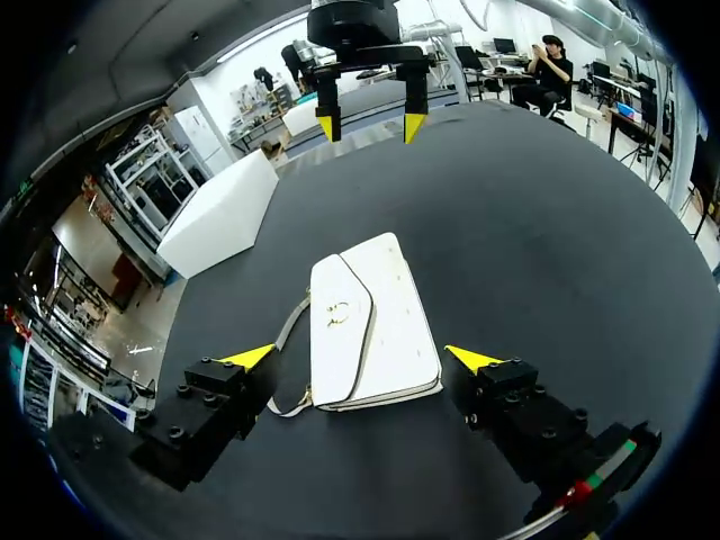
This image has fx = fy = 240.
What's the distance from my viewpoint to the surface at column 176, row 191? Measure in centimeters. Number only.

286.8

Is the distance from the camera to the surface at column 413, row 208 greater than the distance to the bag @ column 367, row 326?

Yes.

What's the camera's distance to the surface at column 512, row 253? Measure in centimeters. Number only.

29.4

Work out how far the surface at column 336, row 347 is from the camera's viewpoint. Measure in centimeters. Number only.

24.5

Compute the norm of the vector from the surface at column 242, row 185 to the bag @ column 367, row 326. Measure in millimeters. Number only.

550

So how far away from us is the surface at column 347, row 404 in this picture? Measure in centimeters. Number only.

21.1

